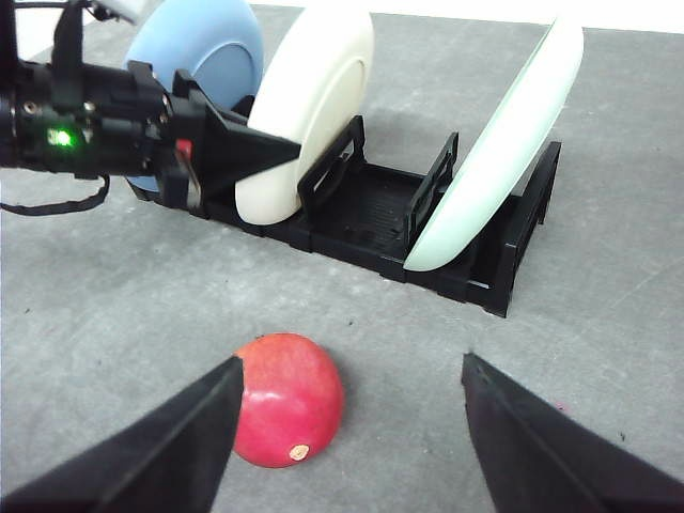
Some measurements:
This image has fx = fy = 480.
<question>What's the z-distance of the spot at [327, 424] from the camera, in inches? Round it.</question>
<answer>11 inches.</answer>
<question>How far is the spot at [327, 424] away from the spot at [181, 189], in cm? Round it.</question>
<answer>18 centimetres.</answer>
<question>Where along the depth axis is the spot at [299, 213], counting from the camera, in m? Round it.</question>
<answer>0.44 metres.</answer>
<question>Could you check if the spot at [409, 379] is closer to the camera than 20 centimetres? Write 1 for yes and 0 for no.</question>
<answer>0</answer>
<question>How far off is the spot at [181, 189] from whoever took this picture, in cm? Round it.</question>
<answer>32 centimetres.</answer>
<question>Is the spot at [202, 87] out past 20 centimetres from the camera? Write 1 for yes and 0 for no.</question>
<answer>1</answer>
